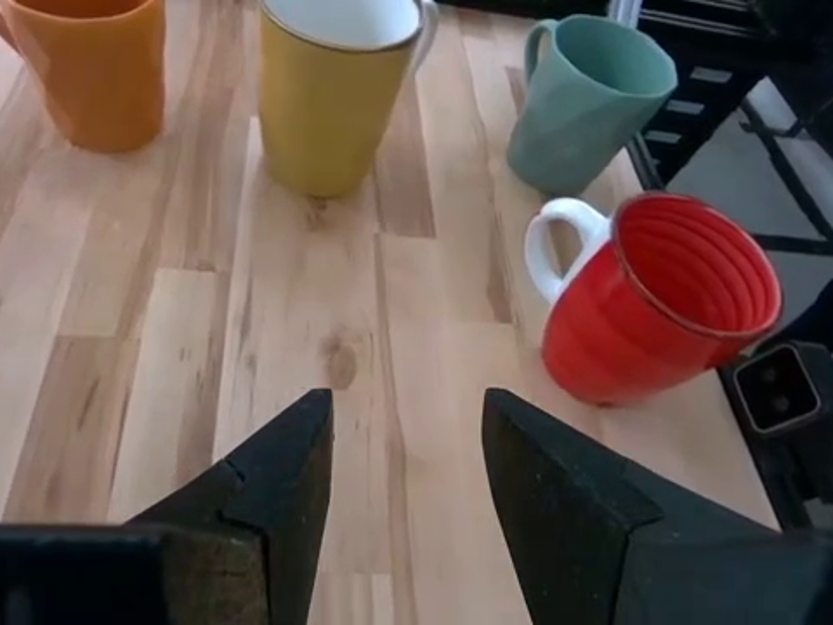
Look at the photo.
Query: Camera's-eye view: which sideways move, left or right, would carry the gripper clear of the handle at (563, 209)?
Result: left
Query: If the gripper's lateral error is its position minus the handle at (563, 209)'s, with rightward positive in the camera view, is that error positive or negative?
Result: negative
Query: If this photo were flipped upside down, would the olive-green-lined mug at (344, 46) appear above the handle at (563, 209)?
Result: no
